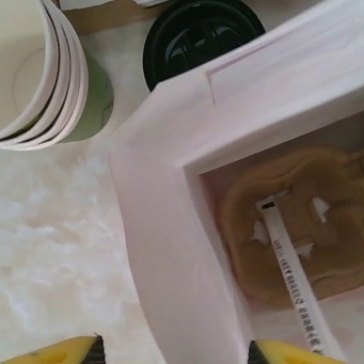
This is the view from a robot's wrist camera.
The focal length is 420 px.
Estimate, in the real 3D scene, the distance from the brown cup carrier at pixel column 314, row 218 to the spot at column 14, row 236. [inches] Somewhere around 9.9 inches.
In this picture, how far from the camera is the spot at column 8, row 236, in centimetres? Around 36.1 centimetres.
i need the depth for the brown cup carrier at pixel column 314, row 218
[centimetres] The camera is 32.2 centimetres from the brown cup carrier at pixel column 314, row 218.
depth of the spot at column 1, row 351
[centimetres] The depth is 36.6 centimetres.
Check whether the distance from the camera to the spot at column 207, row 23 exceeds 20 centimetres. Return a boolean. true
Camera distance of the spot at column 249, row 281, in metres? 0.299 metres from the camera.
